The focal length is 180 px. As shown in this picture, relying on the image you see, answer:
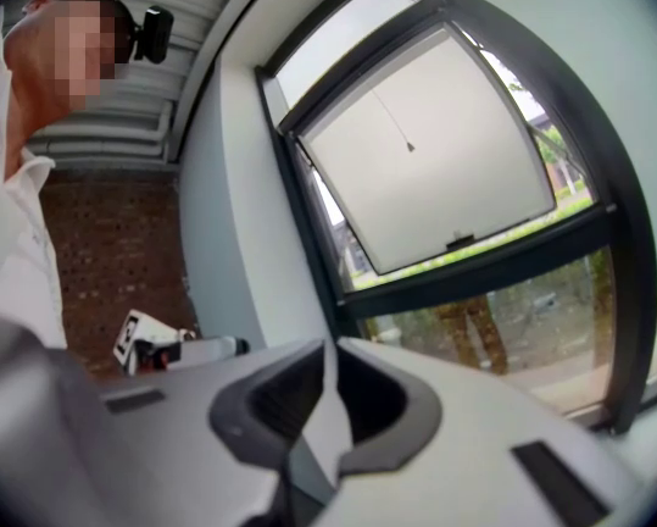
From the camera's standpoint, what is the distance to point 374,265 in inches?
33.90

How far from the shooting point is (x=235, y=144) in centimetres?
57.1

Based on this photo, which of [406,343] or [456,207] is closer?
[456,207]

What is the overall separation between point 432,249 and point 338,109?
0.72 meters

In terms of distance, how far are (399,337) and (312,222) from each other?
1571mm

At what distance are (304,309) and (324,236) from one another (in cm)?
27.0

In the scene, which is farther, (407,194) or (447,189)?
(407,194)

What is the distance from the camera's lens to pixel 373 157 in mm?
679

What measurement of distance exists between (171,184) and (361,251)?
1.80 meters

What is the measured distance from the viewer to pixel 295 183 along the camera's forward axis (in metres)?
0.70

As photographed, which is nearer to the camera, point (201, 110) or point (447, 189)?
point (447, 189)

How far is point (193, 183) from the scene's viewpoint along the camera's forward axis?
887 mm

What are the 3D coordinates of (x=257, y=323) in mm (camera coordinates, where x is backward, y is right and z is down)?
(-476, -194, 168)

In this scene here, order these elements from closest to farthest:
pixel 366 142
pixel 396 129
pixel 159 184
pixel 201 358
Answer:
pixel 201 358 → pixel 396 129 → pixel 366 142 → pixel 159 184

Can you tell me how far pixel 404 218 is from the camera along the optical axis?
0.73m

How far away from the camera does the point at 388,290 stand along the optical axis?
0.52 metres

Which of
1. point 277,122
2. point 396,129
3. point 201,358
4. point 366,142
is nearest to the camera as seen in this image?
point 201,358

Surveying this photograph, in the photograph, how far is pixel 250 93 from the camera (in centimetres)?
71.0

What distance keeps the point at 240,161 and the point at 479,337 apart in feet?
6.57

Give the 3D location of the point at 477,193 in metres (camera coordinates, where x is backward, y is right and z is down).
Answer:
(-0.542, 0.552, -0.251)

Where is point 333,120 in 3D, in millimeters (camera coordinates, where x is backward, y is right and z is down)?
(-675, 24, -630)

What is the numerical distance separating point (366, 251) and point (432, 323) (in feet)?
4.08

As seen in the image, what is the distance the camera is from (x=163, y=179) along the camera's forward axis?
1240 millimetres
